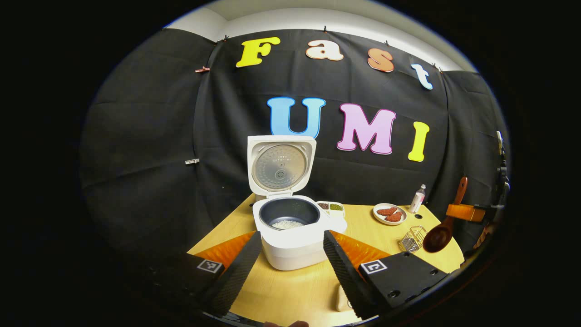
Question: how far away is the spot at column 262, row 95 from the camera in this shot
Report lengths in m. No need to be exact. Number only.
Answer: 0.75

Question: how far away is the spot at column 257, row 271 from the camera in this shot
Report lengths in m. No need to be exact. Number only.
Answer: 0.32

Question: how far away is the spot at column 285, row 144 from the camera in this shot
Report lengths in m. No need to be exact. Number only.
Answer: 0.47

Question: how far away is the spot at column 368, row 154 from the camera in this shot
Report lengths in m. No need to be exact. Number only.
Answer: 0.75

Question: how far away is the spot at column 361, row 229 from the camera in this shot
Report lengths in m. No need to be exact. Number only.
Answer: 0.53

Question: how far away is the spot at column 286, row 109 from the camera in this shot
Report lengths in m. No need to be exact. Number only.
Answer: 0.75

